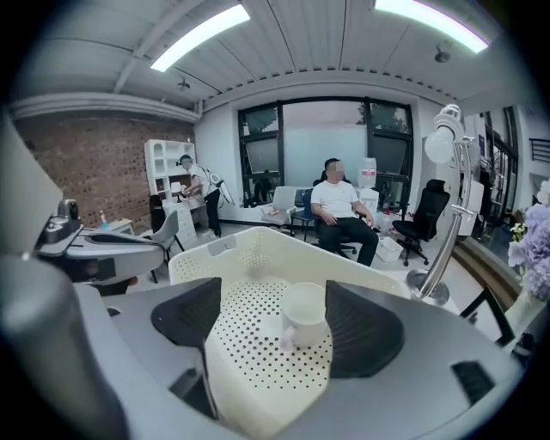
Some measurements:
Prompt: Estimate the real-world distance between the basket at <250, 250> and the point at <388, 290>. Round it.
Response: 0.3 meters

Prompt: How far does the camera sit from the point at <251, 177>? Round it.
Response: 2.9 meters

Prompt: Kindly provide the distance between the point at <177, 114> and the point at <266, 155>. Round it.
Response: 2.1 meters

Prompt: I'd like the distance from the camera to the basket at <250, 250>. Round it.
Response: 0.4 meters

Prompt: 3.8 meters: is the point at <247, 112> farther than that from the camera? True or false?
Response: False

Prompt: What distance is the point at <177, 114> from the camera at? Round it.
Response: 1.8 meters

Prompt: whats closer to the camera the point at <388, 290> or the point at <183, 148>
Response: The point at <388, 290>

